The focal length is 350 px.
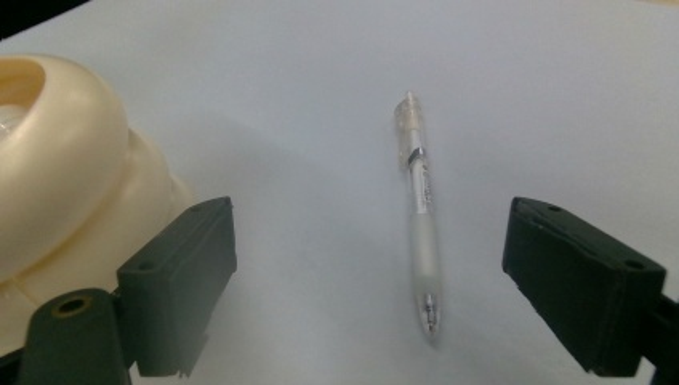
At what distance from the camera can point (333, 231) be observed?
0.580ft

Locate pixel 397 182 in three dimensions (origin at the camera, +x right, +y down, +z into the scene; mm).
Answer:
(32, -5, 189)

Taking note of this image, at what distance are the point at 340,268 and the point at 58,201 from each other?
10.9cm

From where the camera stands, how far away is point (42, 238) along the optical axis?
0.104 m

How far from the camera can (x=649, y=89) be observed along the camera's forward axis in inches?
7.89

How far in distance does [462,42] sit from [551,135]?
0.106 metres

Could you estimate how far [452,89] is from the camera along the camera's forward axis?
227 mm

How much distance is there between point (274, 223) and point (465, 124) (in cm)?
12.5

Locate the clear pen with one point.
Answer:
(423, 217)

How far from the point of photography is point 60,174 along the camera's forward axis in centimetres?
10.3

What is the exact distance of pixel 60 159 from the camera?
103 mm

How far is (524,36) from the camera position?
24.8cm

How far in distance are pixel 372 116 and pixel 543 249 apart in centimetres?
15.7

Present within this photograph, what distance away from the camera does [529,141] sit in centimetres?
19.1

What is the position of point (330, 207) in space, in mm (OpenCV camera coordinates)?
(-4, 8, 186)

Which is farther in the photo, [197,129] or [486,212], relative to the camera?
[197,129]

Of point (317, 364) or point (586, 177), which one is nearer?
point (317, 364)

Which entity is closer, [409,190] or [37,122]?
[37,122]
